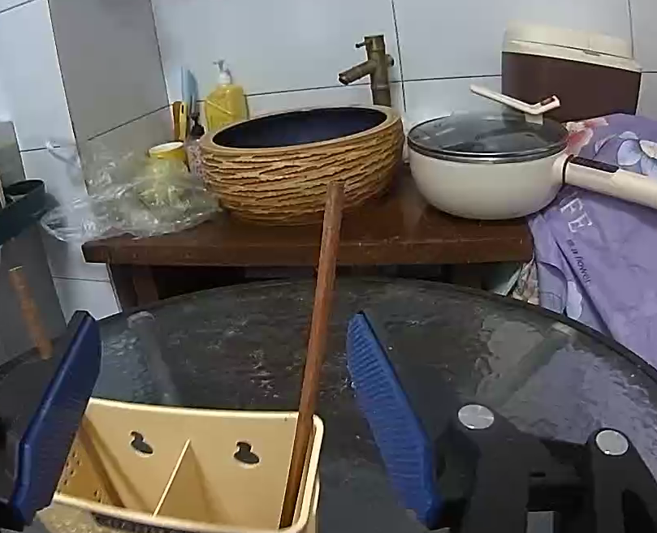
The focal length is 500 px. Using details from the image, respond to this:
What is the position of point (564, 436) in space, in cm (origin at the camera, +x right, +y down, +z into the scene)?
(21.1, 15.2, 38.6)

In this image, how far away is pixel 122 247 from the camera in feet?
2.837

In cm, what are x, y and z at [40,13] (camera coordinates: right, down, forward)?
(-52.4, -46.6, 72.9)

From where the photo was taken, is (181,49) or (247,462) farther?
(181,49)

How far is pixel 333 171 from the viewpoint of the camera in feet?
2.580

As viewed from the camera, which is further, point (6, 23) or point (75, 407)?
point (6, 23)

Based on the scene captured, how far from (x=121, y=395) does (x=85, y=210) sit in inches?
19.88

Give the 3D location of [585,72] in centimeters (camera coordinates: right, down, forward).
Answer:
(49.5, -32.8, 79.5)

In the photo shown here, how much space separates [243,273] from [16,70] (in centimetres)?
61.4

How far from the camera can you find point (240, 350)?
557mm

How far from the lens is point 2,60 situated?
0.782m

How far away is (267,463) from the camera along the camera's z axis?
0.250 m

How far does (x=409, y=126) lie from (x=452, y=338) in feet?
2.366

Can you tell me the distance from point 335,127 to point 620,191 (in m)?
0.606

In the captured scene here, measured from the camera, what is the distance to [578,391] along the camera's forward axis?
16.99 inches

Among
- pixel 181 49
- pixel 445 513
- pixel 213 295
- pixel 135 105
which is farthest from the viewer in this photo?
pixel 181 49

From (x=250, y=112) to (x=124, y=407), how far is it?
103.7 cm

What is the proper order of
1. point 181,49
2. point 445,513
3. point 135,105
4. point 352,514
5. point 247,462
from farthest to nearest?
1. point 181,49
2. point 135,105
3. point 352,514
4. point 247,462
5. point 445,513

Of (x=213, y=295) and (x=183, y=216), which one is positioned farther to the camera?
(x=183, y=216)

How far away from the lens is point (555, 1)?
950mm

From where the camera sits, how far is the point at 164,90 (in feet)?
3.833

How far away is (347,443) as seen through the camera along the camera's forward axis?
42.0 centimetres

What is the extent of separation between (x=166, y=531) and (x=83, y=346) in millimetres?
126
